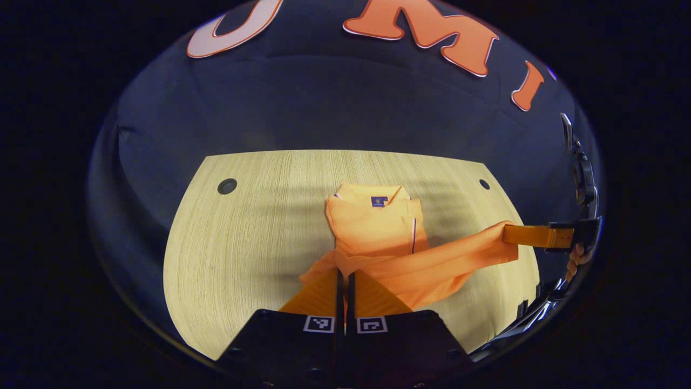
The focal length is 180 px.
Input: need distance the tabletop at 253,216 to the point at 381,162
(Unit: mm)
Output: 396 millimetres
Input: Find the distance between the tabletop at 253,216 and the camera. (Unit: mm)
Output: 342 millimetres
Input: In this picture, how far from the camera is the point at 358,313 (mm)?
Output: 79 millimetres
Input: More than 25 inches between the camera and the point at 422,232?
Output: No
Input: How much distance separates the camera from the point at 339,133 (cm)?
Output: 44.6 centimetres
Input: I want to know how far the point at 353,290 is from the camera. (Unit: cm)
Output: 10.7 centimetres
